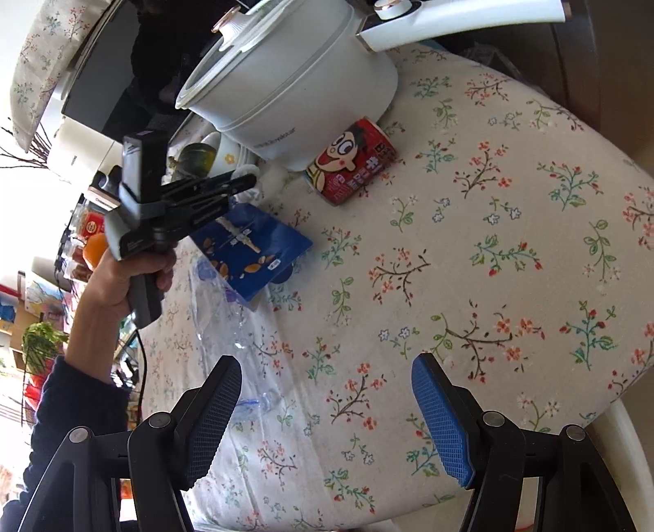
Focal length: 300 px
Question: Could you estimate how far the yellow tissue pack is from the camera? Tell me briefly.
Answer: I don't see a yellow tissue pack.

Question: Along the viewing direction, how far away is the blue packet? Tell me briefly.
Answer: The camera depth at the blue packet is 314 millimetres.

